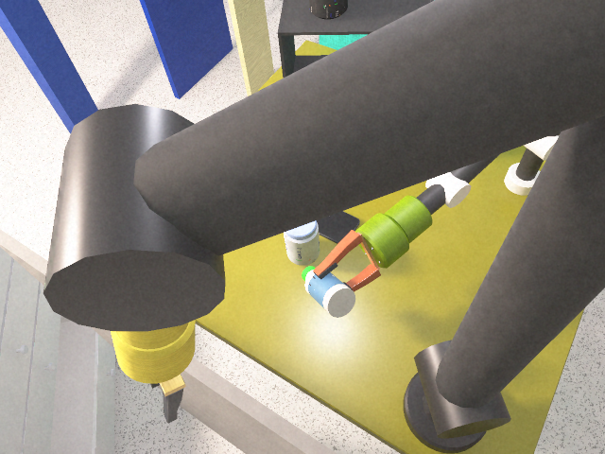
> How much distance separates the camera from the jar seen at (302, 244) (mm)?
914mm
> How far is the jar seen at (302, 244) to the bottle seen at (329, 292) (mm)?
173mm
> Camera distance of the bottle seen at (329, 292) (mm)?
761mm
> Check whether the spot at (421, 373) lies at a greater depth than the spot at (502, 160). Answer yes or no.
No
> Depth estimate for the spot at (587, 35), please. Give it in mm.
183mm
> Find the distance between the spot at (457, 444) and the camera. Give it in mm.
754mm
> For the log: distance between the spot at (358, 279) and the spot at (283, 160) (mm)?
627mm
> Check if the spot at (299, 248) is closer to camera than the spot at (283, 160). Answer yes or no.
No
